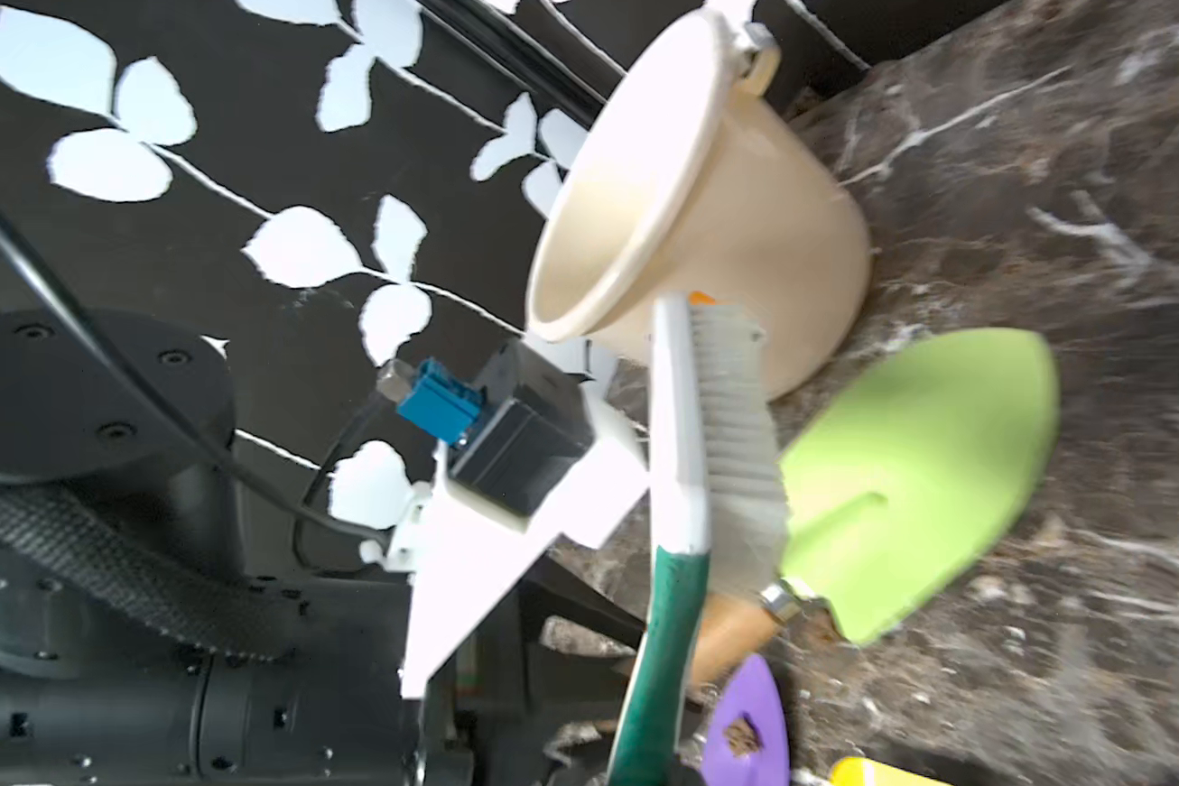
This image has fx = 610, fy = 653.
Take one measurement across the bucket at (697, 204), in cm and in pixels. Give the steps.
Physical size ≈ 22.9 cm
Edges: (575, 161), (867, 235)
Size in the image = √((867 − 575)² + (235 − 161)²) = 301 px
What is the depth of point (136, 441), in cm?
13.1
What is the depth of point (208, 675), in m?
0.17
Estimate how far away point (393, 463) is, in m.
0.69
